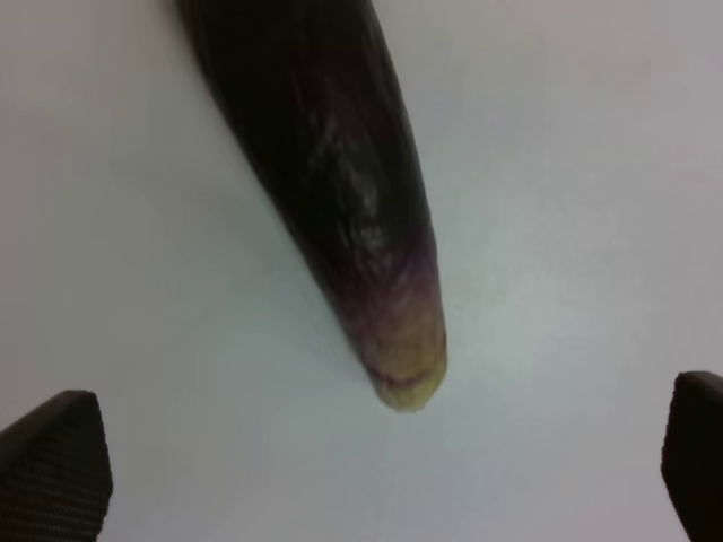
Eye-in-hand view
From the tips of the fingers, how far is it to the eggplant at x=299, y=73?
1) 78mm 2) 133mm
1)
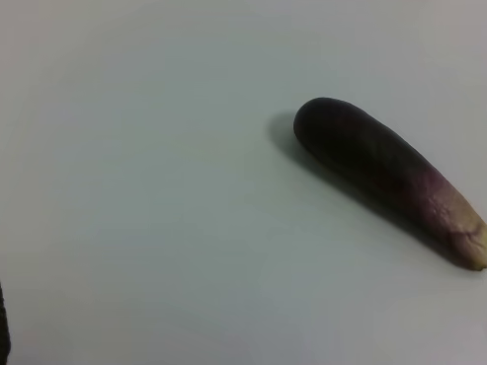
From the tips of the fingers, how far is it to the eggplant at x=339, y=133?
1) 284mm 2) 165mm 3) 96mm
1)
